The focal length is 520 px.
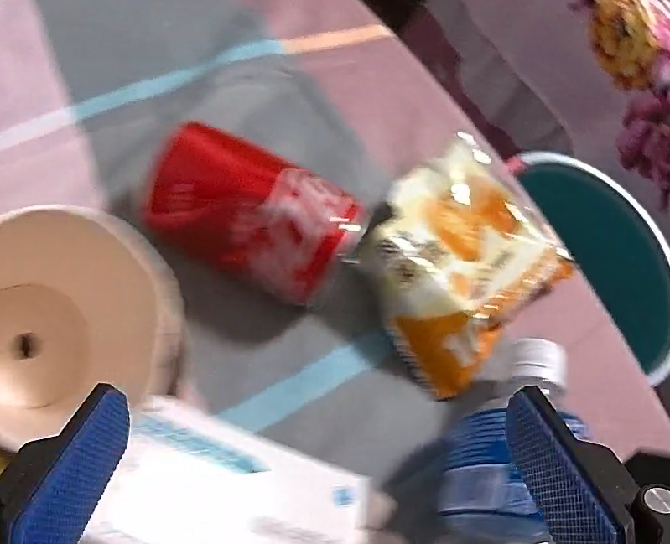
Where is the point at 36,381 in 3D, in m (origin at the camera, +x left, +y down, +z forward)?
(0.122, 0.046, 0.183)

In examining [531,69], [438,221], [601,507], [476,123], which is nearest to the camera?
[601,507]

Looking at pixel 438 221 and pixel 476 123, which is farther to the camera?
pixel 476 123

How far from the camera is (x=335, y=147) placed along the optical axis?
1.013 ft

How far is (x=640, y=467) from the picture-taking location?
153 millimetres

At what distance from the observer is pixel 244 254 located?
22.5 centimetres

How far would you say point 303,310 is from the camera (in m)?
0.25

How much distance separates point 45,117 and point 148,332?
19.1 cm

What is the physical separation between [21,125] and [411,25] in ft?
2.23

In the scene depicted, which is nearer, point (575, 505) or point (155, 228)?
point (575, 505)

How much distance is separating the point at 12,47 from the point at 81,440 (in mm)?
322

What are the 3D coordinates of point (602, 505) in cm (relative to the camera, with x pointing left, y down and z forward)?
(-4.5, 3.9, 7.2)

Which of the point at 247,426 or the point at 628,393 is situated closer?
the point at 247,426

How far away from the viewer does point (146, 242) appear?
24.5 centimetres

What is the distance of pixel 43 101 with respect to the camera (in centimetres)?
26.8

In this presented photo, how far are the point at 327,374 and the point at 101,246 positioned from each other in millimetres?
125

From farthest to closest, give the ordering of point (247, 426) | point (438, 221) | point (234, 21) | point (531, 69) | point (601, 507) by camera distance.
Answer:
point (531, 69) > point (234, 21) > point (438, 221) > point (247, 426) > point (601, 507)

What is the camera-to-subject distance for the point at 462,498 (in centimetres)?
18.1

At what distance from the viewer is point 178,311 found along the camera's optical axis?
0.23m

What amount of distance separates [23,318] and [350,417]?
0.15 metres

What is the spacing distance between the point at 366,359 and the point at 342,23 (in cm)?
27.5

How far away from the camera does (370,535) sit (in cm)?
20.7

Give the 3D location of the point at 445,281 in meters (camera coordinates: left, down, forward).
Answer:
(-0.052, 0.004, 0.241)
